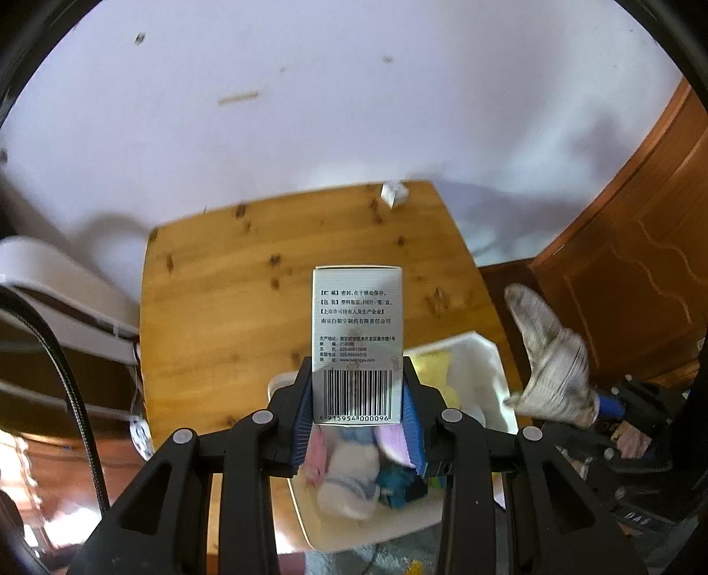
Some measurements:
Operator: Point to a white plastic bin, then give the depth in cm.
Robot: [478, 367], 35.5 centimetres
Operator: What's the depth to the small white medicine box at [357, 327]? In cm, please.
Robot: 10.6
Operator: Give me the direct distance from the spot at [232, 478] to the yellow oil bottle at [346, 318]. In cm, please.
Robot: no yellow oil bottle in view
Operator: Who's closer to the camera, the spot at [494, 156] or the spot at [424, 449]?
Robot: spot at [424, 449]
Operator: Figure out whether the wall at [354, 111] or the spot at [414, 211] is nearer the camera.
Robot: wall at [354, 111]
